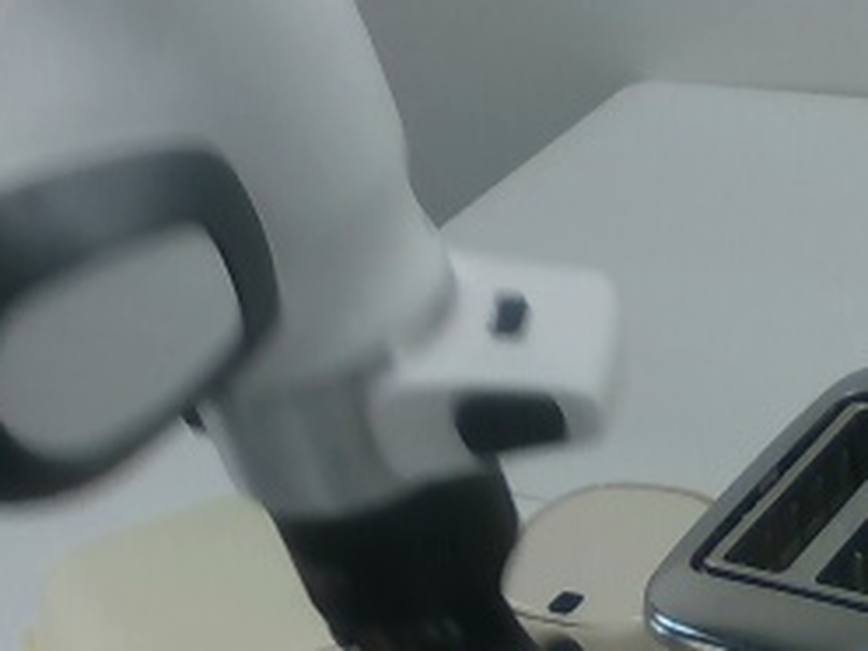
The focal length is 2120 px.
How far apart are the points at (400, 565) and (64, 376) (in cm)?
14.9
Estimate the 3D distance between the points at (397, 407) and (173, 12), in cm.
13.1
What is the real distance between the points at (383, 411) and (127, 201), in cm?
10.7
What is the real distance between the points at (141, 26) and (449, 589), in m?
0.207
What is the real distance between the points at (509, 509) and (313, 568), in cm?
6.5
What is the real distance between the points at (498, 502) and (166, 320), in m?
0.157
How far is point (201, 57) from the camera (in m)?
0.542
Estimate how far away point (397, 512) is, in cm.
63.9
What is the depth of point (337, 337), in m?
0.597
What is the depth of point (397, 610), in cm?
66.0
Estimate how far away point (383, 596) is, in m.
0.656
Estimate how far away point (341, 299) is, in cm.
59.3
